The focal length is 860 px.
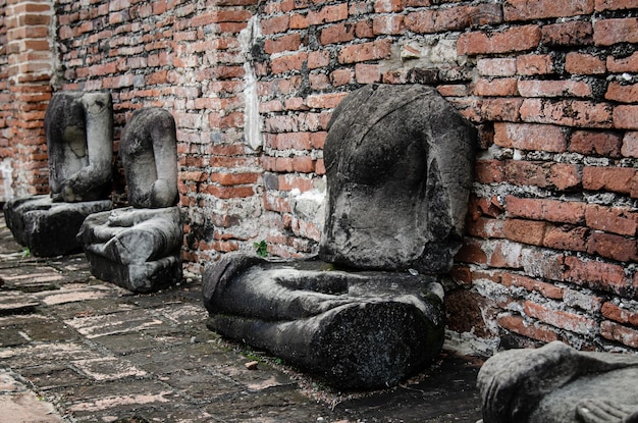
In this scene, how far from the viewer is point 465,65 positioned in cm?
388

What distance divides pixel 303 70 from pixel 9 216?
384cm

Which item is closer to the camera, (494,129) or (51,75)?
(494,129)

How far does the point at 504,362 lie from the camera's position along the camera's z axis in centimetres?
249

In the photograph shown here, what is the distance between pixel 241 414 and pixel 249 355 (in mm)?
764

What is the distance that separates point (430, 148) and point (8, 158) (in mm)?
7187

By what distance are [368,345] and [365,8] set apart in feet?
6.35

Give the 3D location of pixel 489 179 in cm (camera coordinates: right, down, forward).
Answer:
(75, -14, 380)

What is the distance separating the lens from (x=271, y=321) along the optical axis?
3.81 meters

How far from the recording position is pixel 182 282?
18.9 feet

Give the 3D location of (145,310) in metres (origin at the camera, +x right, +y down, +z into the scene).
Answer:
(-1.02, 0.58, 5.05)

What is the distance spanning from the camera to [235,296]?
4.05m

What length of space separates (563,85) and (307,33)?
197cm

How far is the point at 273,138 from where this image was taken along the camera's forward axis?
17.8 feet

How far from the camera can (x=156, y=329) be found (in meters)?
4.59

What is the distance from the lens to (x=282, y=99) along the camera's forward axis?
17.3 ft

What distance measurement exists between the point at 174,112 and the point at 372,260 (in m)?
2.71

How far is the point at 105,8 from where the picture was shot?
24.8 ft

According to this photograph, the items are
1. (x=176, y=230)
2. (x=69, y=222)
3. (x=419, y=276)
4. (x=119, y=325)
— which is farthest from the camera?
(x=69, y=222)

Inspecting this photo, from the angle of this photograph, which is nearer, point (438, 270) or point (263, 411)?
point (263, 411)

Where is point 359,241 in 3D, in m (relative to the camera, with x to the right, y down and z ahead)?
(0.19, 0.14, 4.03)

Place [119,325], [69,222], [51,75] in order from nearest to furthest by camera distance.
[119,325], [69,222], [51,75]

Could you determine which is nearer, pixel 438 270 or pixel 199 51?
pixel 438 270
